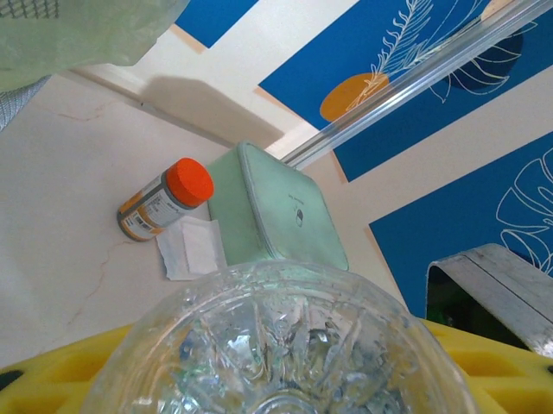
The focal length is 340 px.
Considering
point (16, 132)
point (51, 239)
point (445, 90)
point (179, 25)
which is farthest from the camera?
point (445, 90)

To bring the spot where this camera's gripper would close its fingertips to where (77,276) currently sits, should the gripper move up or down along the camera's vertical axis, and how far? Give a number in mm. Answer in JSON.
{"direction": "down", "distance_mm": 32}

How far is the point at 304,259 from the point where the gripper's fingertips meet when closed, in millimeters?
426

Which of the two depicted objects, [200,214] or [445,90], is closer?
[200,214]

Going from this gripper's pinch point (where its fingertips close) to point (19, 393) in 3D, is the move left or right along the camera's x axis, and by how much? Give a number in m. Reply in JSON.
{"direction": "left", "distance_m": 0.046}

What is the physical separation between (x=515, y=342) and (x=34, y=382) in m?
0.103

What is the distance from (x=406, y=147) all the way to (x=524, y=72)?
0.248 metres

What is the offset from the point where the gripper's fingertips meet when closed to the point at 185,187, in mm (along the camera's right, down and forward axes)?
(-94, -54, 248)

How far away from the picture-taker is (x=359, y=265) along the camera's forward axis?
0.759 m

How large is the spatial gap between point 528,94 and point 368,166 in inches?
12.80

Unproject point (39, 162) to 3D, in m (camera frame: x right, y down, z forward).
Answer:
(-0.245, -0.045, 0.347)

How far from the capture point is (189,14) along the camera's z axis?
1.502 feet

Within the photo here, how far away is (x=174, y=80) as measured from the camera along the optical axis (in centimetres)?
54.7

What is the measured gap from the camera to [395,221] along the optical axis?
73.3cm

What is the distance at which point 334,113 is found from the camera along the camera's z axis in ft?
2.556

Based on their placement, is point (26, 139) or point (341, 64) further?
point (341, 64)

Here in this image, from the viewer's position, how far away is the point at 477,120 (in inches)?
26.58

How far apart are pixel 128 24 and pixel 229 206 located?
1.311ft

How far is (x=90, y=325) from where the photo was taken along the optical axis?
1.012 feet

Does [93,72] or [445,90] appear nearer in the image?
[93,72]

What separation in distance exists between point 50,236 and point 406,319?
0.342 metres

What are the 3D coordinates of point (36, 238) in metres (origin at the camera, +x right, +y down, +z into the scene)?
(-0.220, 0.029, 0.308)

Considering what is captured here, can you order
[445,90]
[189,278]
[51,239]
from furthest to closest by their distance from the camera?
[445,90]
[189,278]
[51,239]

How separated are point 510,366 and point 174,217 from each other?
34.4cm

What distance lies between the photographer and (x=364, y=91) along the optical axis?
2.436 feet

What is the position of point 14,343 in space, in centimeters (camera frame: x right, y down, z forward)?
(-20.2, 10.5, 25.8)

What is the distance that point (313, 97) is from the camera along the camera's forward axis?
0.704 meters
